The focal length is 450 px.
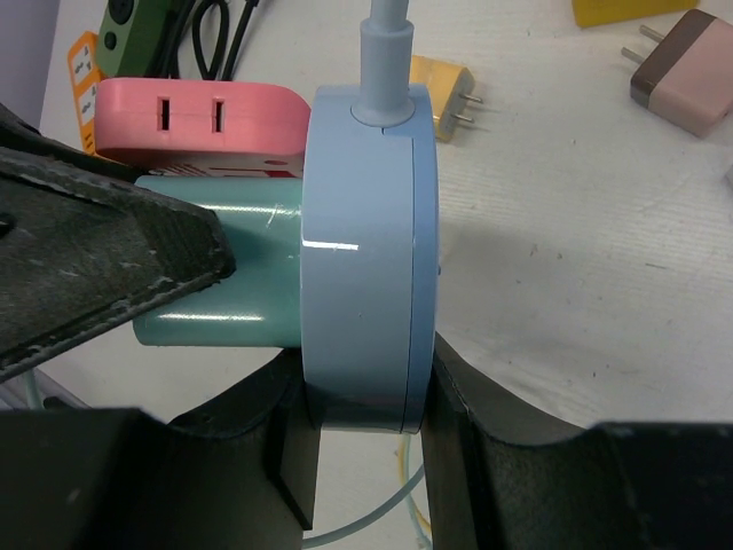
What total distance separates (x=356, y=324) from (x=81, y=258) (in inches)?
1.99

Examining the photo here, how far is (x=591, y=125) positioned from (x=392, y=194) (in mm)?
214

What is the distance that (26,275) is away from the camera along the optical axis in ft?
0.248

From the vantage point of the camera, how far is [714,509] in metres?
0.030

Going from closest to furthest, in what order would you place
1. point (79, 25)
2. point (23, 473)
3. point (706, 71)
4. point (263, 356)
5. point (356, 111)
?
point (23, 473) < point (356, 111) < point (706, 71) < point (263, 356) < point (79, 25)

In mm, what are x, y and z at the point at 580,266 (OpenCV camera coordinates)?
(115, -9, 253)

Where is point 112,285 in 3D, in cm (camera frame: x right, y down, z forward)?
(-4.6, 0.1, 7.9)

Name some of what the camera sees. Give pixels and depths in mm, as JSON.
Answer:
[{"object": "pink plug", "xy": [195, 120], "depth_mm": 102}, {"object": "round light-blue socket", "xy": [367, 264], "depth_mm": 88}, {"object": "teal plug", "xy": [218, 304], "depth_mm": 102}]

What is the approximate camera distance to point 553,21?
26.5cm

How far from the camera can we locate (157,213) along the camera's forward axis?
0.079 meters

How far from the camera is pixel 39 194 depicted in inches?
2.93

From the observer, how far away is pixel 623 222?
0.796 feet

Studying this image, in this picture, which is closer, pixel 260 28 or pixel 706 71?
pixel 706 71

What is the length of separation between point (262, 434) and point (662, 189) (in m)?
0.247

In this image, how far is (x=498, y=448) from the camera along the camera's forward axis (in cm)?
5.0

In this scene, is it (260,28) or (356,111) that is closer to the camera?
(356,111)

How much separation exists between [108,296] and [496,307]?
231mm

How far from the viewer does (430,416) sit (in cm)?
11.0
